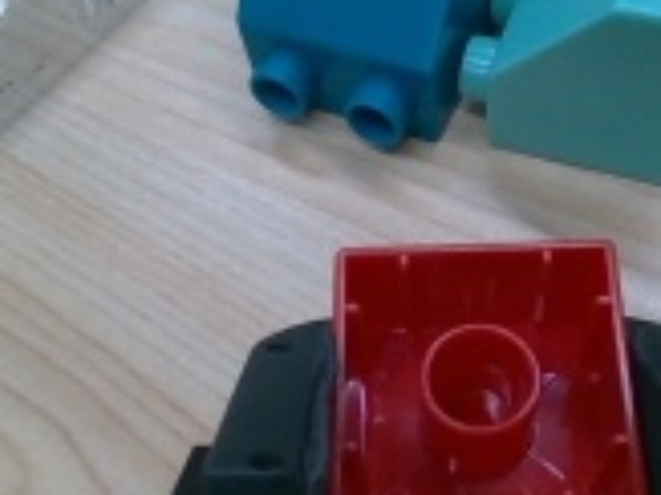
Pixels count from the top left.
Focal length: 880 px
> What's the depth to the red block at (x=480, y=399)? In inches, please. Number only.
3.7
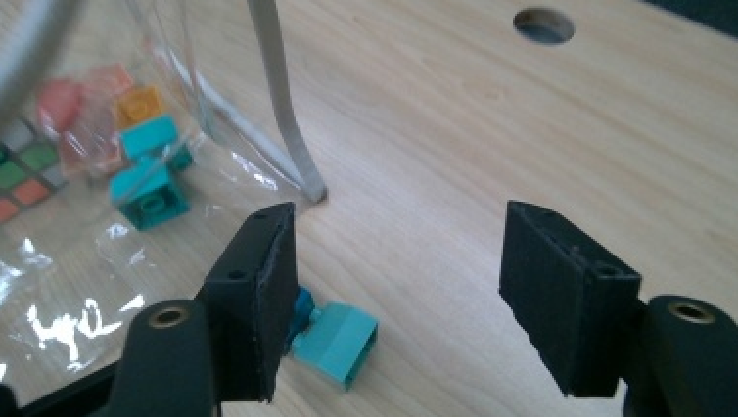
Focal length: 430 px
> What's the depth to the teal brick at (x=333, y=339)? In inches, please. Number only.
7.4
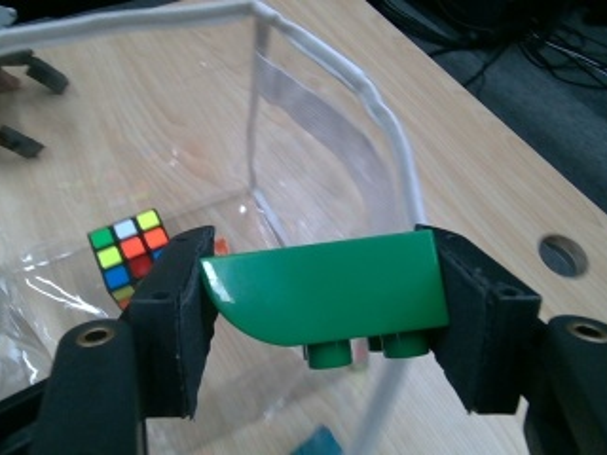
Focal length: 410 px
> What's the depth to the green building brick at (x=329, y=289)? In inches, please. Number only.
3.3
